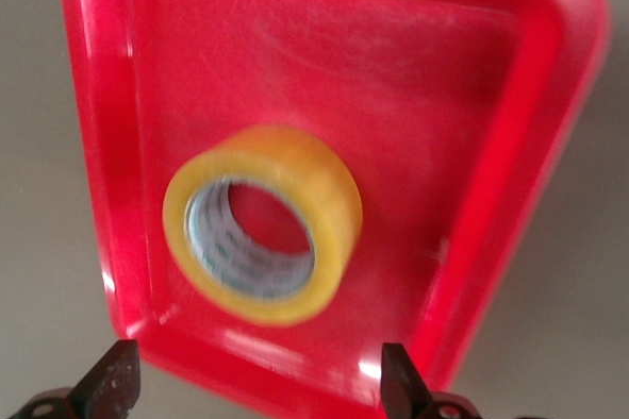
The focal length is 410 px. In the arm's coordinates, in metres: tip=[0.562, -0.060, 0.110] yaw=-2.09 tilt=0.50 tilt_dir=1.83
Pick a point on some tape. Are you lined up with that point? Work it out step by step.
Tape: pixel (268, 286)
Going straight down, the gripper lands at: (315, 260)
Offset right in the picture: about -0.035 m
Offset up in the picture: about -0.038 m
Picture right, in the arm's axes = (cos(yaw), sin(yaw)) = (cos(-2.09), sin(-2.09)) = (-0.496, -0.868)
Picture up, in the arm's axes = (-sin(yaw), cos(yaw)) = (0.868, -0.496)
Move = offset right * picture right + offset up * picture up = -0.035 * (-0.496, -0.868) + (-0.038) * (0.868, -0.496) = (-0.016, 0.049) m
New position = tip + move = (0.562, -0.060) + (-0.016, 0.049) = (0.546, -0.011) m
Length of the move = sqrt((-0.016)^2 + 0.049^2) = 0.052 m
Lined up (within 0.02 m)? 0.052 >= 0.02, so no
